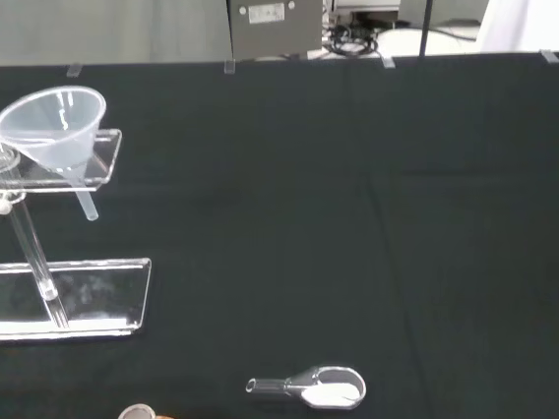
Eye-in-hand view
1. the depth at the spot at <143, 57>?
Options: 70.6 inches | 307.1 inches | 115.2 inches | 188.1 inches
70.6 inches
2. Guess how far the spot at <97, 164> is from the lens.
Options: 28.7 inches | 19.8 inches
19.8 inches
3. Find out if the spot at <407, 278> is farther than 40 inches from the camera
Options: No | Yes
No
